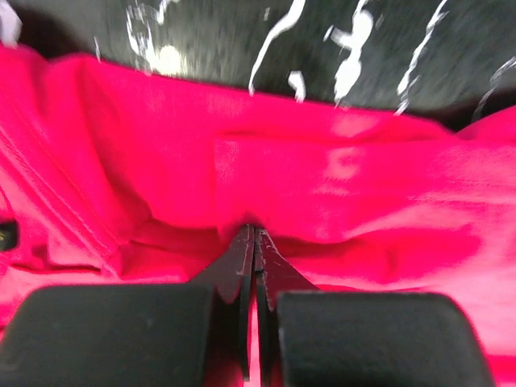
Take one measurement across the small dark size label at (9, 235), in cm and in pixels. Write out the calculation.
Physical size ~ 1.4 cm
Edges: (9, 222), (9, 250)
Apparent size = 250 - 222 = 28 px
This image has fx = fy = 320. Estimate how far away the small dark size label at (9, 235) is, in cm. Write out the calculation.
Depth = focal length * physical size / apparent size = 320 * 1.4 / 28 = 16.0 cm
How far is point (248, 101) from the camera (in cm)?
12.5
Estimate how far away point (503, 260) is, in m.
0.151
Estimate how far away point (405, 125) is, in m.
0.129
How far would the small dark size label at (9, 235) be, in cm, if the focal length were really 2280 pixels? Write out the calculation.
Depth = focal length * physical size / apparent size = 2280 * 1.4 / 28 = 114.0 cm
